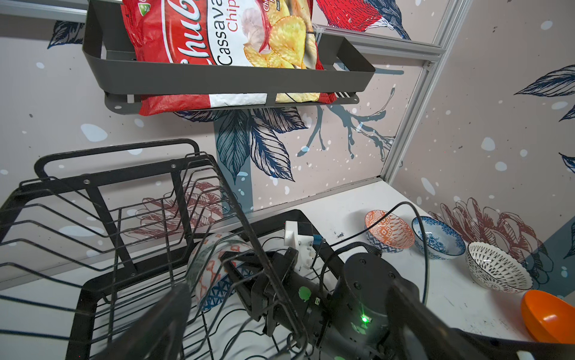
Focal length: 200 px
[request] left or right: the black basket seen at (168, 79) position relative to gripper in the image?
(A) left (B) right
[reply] (A) left
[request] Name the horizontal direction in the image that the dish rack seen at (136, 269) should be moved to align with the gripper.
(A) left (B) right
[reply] (B) right
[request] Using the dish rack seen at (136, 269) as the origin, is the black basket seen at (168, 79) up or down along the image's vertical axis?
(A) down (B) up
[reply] (B) up
